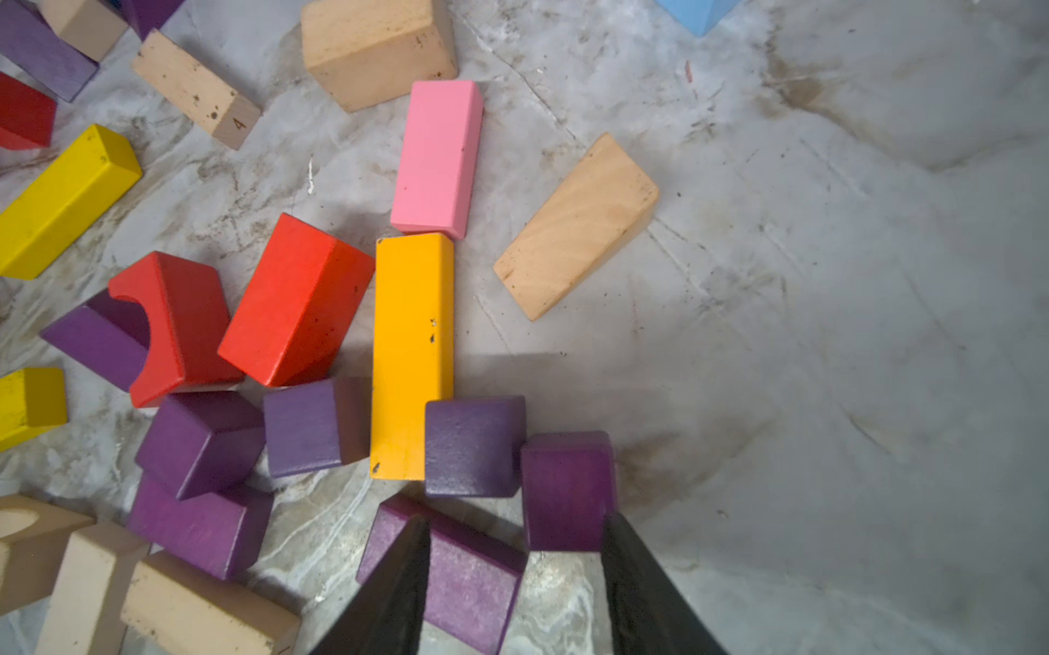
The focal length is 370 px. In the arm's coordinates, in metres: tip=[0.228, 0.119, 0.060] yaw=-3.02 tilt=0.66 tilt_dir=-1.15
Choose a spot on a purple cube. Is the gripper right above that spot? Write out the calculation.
Purple cube: at (568, 488)
Where the gripper would land: (534, 509)
Gap right in the picture: about 0.010 m
Gap up in the picture: about 0.007 m
Picture right, in the arm's axes = (cos(yaw), sin(yaw)) = (cos(-3.02), sin(-3.02)) = (-0.993, -0.121)
Picture up, in the arm's axes = (-sin(yaw), cos(yaw)) = (0.121, -0.993)
Move = gap right * picture right + gap up * picture up = 0.010 * (-0.993, -0.121) + 0.007 * (0.121, -0.993) = (-0.009, -0.008) m
Goal = tip + move = (0.228, 0.119) + (-0.009, -0.008) = (0.219, 0.111) m
Distance to move = sqrt((-0.009)^2 + (-0.008)^2) = 0.012 m
Lined up (within 0.02 m)? 0.012 < 0.02, so yes
